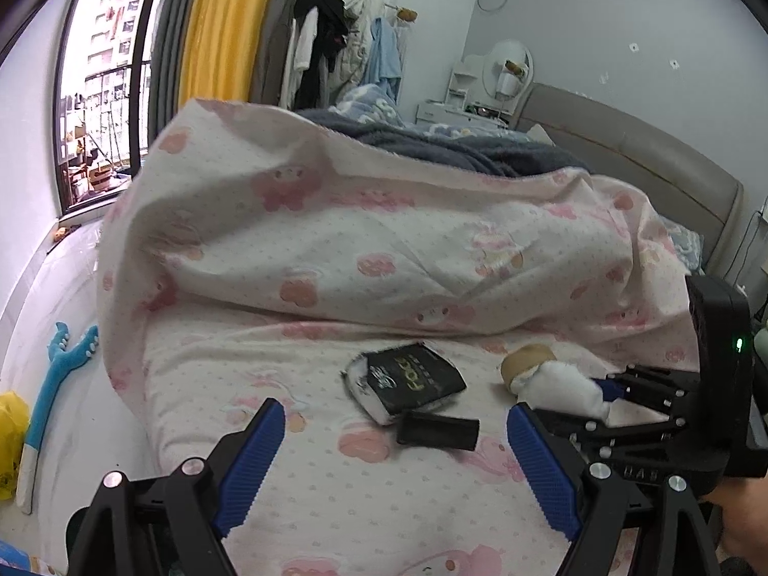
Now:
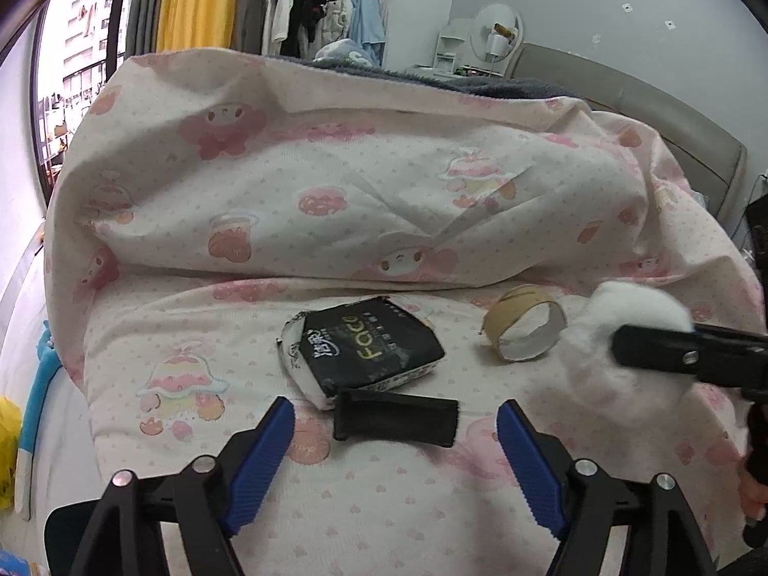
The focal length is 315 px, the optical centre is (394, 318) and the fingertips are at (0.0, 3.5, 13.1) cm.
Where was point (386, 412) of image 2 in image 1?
[429, 427]
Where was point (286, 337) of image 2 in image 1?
[352, 371]
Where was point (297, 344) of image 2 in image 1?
[364, 377]
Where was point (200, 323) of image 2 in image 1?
[275, 355]
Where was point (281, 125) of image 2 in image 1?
[333, 186]
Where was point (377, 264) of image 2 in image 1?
[414, 316]
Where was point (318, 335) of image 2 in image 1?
[379, 371]
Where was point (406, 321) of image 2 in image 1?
[438, 362]
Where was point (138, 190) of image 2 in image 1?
[208, 231]
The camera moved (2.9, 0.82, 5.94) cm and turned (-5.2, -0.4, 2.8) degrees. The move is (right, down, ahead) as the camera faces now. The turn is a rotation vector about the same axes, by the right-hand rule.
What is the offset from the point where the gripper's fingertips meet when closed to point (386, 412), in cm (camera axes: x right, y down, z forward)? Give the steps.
In image 1: (429, 427)
Lens distortion: too large to triangulate
Depth by eye ≈ 12.6 cm
Right of the camera = (x - centre x) * depth / focal length = (386 - 394) * 12.6 / 315 = -0.3 cm
Down from the camera = (y - centre y) * depth / focal length = (412 - 318) * 12.6 / 315 = 3.8 cm
From the fingertips = (right, down, depth) - fingertips = (-0.3, 3.8, 12.6) - (0.0, 3.5, 13.1) = (-0.3, 0.3, -0.5) cm
Is that point where the fingertips would close? yes
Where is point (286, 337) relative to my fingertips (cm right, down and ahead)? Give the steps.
In image 1: (352, 371)
Lens distortion: small
Corrected for the turn = (352, 371) rotated by (5.2, 0.4, -2.8) degrees = (357, 344)
Disparity in x = 357 - 286 = 71 px
Pixels from centre = 357 - 394 = -37 px
Depth = (focal length * move right - pixels from centre * move ahead) / disparity = (315 * 2.9 - (-37) * 5.94) / 71 = (913.5 - (-219.78)) / 71 = 1133.28 / 71 = 16.0 cm
Right of the camera ≈ -5.7 cm
Down from the camera ≈ 1.0 cm
From the fingertips = (right, down, depth) - fingertips = (-5.7, 1.0, 16.0) - (0.0, 3.5, 13.1) = (-5.7, -2.5, 2.9) cm
Is that point where the fingertips would close? no
